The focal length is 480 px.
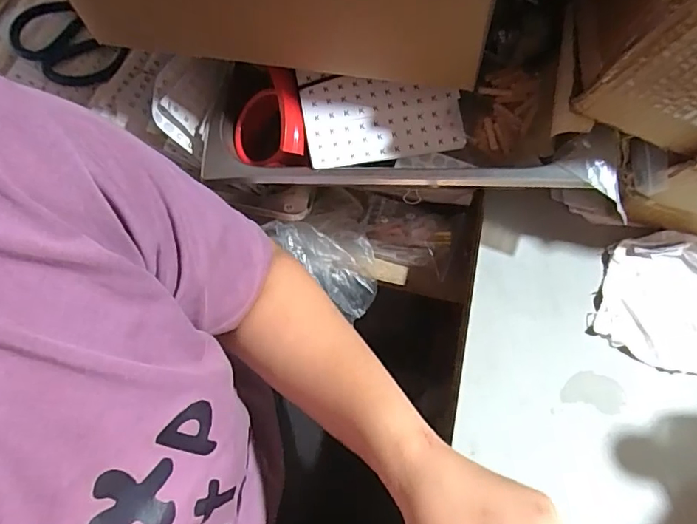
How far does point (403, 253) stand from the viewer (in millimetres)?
483

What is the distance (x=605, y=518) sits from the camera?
0.326m

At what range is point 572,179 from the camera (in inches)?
12.88

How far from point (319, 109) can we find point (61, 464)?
286mm

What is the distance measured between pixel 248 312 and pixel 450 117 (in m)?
0.220

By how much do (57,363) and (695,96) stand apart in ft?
1.152

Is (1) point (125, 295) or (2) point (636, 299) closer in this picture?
(1) point (125, 295)

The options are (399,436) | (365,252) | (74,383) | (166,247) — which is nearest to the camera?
(74,383)

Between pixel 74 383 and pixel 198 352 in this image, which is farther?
pixel 198 352

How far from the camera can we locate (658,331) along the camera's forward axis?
0.375m

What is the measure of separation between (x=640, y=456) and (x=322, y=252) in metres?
0.303

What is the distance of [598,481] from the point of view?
33.6 centimetres

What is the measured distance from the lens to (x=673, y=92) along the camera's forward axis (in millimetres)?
269

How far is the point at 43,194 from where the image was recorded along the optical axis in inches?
7.65

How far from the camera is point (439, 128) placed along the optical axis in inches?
15.10

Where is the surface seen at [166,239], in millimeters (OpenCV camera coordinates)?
(-95, -13, 256)

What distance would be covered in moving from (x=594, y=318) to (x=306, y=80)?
0.986 feet

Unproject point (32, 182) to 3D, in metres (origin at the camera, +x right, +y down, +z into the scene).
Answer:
(-0.124, -0.032, 0.192)

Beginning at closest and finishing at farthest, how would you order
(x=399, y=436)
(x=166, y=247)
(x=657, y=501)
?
(x=166, y=247) → (x=399, y=436) → (x=657, y=501)

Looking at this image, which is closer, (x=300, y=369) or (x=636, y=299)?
(x=300, y=369)

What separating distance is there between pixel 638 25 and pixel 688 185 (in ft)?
0.417

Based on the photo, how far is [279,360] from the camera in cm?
34.8

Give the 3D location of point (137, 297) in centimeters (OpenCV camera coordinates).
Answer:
(-10.3, 1.7, 24.1)
